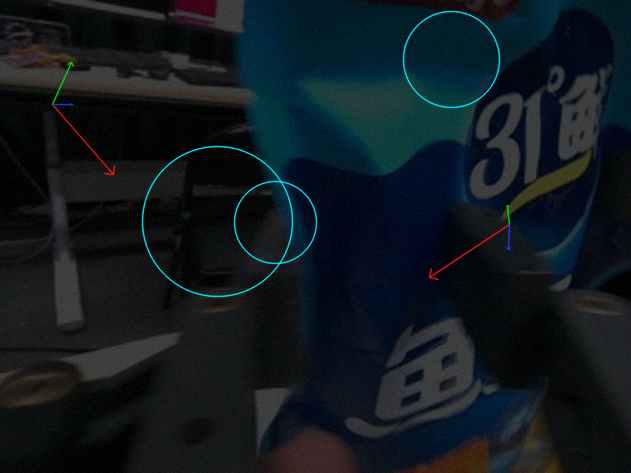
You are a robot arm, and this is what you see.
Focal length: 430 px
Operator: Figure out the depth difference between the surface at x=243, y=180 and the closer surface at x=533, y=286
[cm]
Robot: 89.3
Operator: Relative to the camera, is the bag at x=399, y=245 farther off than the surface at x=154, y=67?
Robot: no
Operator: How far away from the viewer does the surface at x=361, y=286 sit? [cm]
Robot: 9.5
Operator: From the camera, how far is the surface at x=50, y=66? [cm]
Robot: 108.2
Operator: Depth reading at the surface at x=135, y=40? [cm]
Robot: 174.4
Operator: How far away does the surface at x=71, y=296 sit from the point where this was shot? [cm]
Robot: 141.0
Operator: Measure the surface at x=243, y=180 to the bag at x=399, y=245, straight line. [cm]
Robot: 89.8
